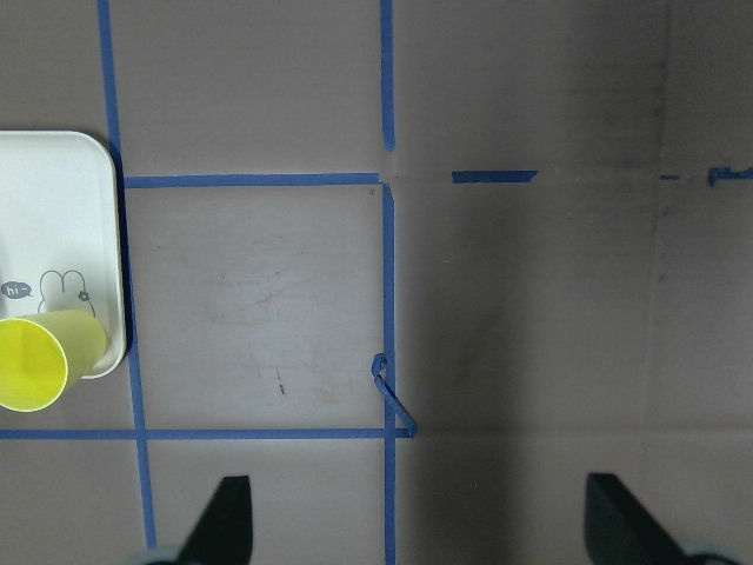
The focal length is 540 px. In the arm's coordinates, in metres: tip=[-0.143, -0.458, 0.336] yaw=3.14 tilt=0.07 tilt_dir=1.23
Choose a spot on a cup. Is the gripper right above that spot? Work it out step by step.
Cup: at (35, 370)
Spot straight below the gripper: (401, 285)
Error right in the image ~ -0.320 m
Error up in the image ~ -0.067 m
Image right, in the arm's axes = (cos(yaw), sin(yaw)) = (cos(3.14), sin(3.14)) = (-1.000, 0.002)
Image up, in the arm's axes = (-sin(yaw), cos(yaw)) = (-0.002, -1.000)
Move = error right * image right + error up * image up = -0.320 * (-1.000, 0.002) + (-0.067) * (-0.002, -1.000) = (0.320, 0.066) m
New position = tip + move = (-0.143, -0.458) + (0.320, 0.066) = (0.177, -0.392) m
Distance to move = sqrt(0.320**2 + 0.066**2) = 0.327 m
Lined up (within 0.02 m)? 0.327 >= 0.02, so no
